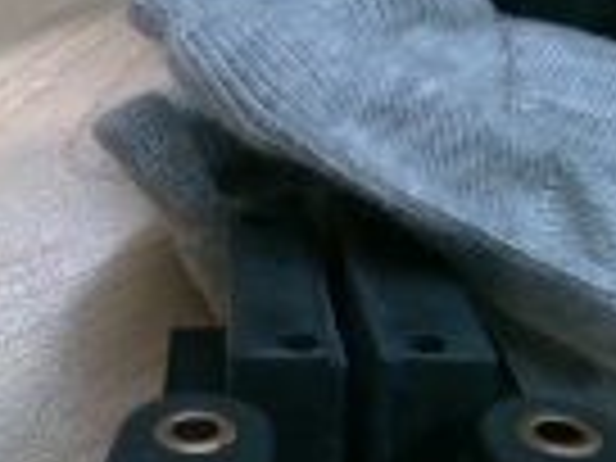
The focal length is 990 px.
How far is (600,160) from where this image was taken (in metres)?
0.09

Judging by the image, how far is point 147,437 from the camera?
66 mm

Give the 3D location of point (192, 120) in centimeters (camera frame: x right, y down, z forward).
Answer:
(-1.2, -1.1, 9.7)

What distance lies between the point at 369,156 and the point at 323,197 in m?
0.01

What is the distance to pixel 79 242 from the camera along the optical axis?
4.89 inches

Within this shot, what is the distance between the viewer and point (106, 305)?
0.12 m

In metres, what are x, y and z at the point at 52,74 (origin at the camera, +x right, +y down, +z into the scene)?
(-0.037, -0.023, 0.139)

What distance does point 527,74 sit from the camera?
94 mm

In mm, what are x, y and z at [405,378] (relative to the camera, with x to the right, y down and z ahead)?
(7, 11, 74)

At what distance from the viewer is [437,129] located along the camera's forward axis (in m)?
0.09

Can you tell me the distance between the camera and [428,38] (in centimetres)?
9.5

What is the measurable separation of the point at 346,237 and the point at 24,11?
0.08 m

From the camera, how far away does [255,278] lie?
0.279 ft

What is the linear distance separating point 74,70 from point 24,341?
1.79 inches

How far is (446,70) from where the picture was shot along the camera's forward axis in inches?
3.65

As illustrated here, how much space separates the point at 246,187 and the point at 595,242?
0.03m

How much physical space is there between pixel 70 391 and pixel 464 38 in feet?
0.19
